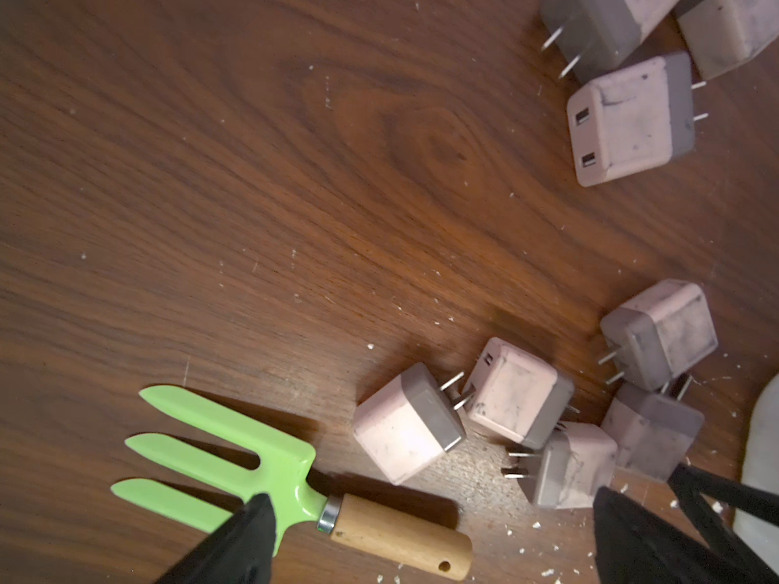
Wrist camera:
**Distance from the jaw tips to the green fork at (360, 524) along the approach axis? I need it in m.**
0.045 m

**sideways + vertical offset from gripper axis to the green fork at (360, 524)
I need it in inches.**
left by 1.5 in / down by 3.4 in

